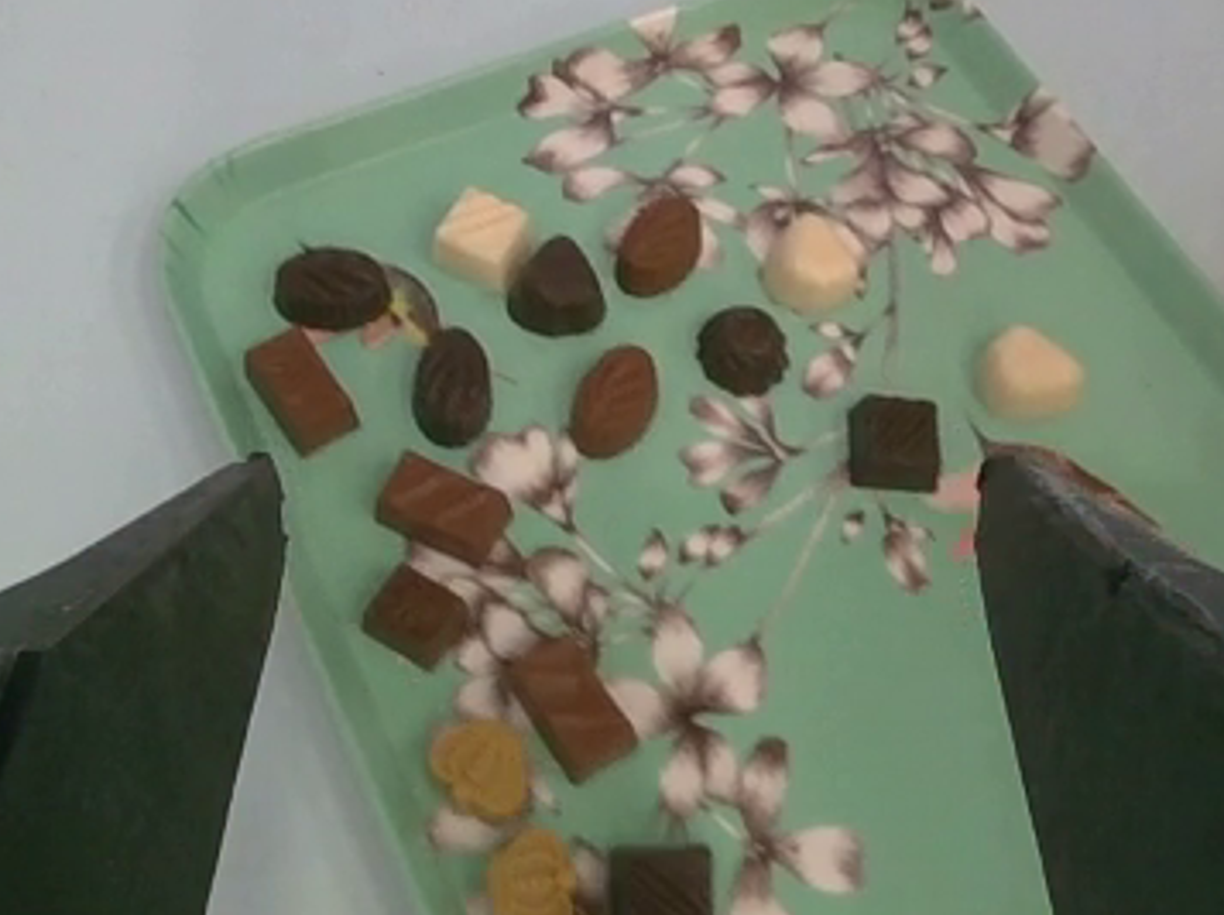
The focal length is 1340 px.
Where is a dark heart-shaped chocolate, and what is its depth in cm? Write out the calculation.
Location: (557, 296)
Edge pixels: (526, 262), (591, 327)
Span in pixels = √((591 - 526)² + (327 - 262)²) = 92 px
Actual span ≈ 2.9 cm
Distance from the camera = focal length × actual span / span in pixels = 1340 × 2.9 / 92 = 42.2 cm
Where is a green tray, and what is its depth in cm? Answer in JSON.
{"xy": [786, 615], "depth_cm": 38.2}
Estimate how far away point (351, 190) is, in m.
0.441
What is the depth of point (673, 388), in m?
0.415
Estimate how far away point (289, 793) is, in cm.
34.4
